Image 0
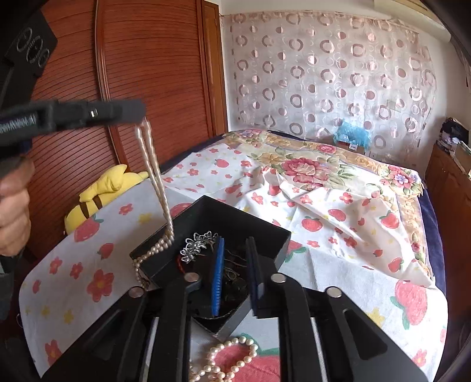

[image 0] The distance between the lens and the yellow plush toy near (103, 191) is 0.509 metres.
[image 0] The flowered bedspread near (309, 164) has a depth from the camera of 0.966 metres.
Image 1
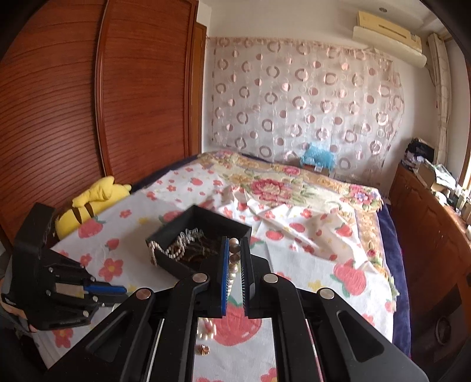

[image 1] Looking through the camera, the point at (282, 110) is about 1.757 metres away.
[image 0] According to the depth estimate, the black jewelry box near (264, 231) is 0.195 metres from the camera.
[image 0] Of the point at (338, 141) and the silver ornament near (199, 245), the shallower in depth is the silver ornament near (199, 245).
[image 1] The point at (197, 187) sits 1.003 metres from the camera.
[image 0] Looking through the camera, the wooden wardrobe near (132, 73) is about 0.620 metres away.
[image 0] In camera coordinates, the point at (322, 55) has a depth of 1.168 metres.
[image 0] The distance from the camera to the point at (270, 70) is 1.549 metres.
